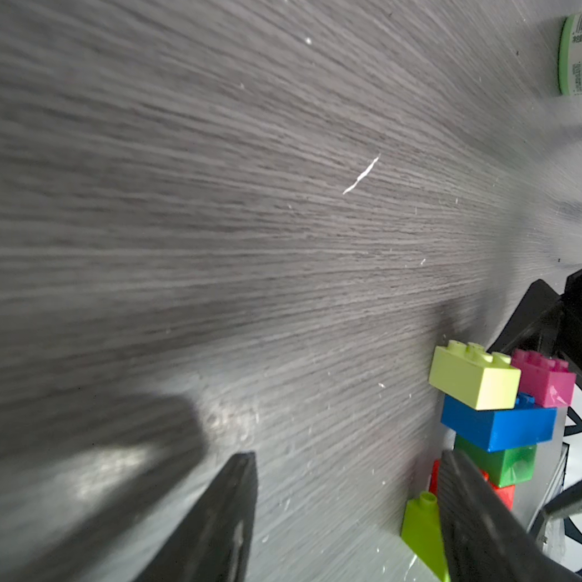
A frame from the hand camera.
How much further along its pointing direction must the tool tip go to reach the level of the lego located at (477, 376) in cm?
7.3 cm
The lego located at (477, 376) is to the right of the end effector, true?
yes
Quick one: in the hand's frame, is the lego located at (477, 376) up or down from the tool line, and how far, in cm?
down 3.7 cm
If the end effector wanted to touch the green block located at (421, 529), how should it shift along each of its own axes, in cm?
right 4.3 cm, down 11.7 cm, forward 5.3 cm
